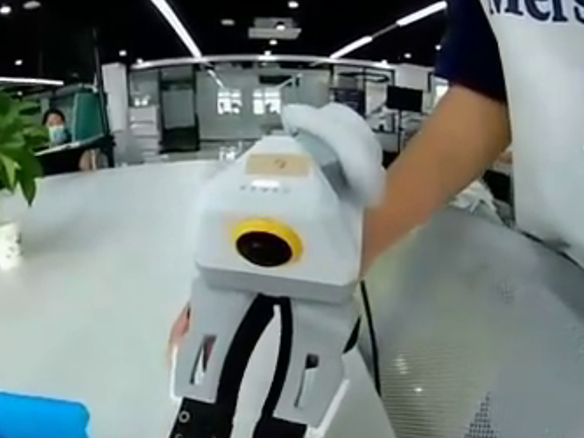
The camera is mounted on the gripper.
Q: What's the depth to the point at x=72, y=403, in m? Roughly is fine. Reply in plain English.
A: Estimated at 0.18 m.
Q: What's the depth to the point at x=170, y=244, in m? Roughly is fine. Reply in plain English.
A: Estimated at 0.62 m.
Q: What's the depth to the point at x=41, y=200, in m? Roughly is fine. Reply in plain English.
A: Estimated at 1.01 m.
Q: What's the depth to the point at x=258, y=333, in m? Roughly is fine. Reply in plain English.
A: Estimated at 0.19 m.
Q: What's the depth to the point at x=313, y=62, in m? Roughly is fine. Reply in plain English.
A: Estimated at 5.27 m.
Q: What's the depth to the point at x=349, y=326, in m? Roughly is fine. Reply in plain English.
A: Estimated at 0.17 m.
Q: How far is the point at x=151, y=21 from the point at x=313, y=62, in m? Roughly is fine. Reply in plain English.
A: I'd say 2.36 m.
